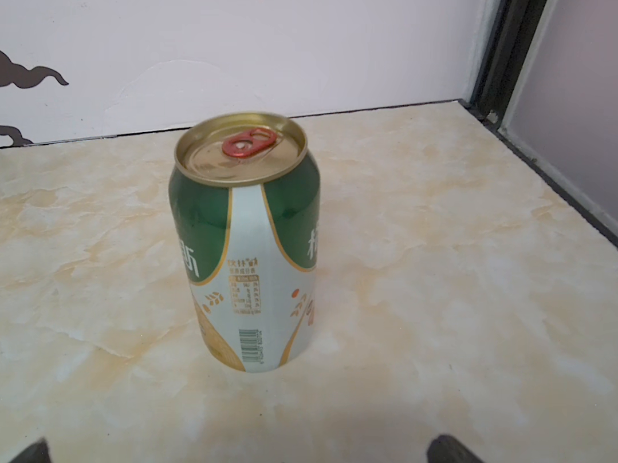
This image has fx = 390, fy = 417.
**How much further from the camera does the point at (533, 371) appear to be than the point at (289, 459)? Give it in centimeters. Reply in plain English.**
It's 4.4cm deeper.

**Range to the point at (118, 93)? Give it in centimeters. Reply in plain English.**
42.3cm from the camera.

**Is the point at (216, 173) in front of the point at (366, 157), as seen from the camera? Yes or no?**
Yes

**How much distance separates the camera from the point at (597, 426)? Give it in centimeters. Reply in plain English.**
Its depth is about 20.2cm.

